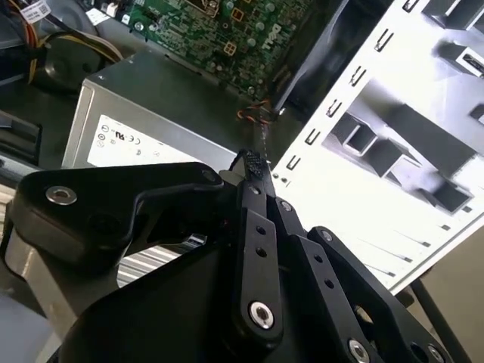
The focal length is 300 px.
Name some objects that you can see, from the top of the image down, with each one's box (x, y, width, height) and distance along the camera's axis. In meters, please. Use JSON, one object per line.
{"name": "green motherboard", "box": [122, 0, 190, 100], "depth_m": 0.311}
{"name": "black yellow cable bundle", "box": [8, 0, 115, 83], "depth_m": 0.313}

